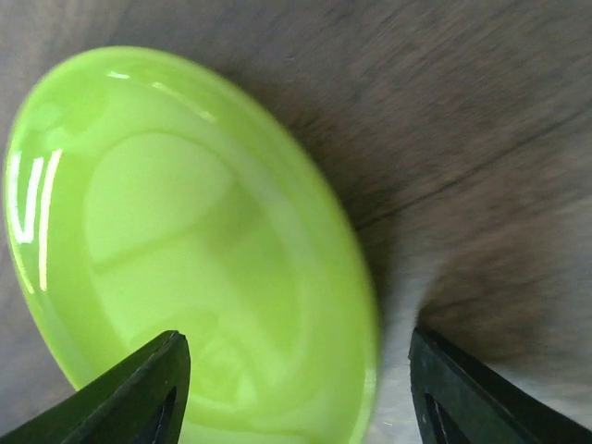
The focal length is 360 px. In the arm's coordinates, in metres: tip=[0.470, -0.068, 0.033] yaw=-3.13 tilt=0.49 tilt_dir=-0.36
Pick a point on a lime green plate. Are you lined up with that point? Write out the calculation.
Lime green plate: at (165, 208)
Where the gripper would land: (313, 336)
Offset right in the picture ≈ -0.052 m
Offset up in the picture ≈ 0.032 m
Picture right, in the arm's axes = (cos(yaw), sin(yaw)) = (cos(-3.13), sin(-3.13)) = (-1.000, -0.012)
Picture up, in the arm's axes = (-sin(yaw), cos(yaw)) = (0.012, -1.000)
Move = offset right × picture right + offset up × picture up = -0.052 × (-1.000, -0.012) + 0.032 × (0.012, -1.000) = (0.052, -0.031) m
Target = tip + move = (0.470, -0.068) + (0.052, -0.031) = (0.522, -0.099) m
Length of the move = √(0.052² + (-0.031)²) = 0.061 m
Lined up (within 0.02 m)? 0.061 ≥ 0.02, so no
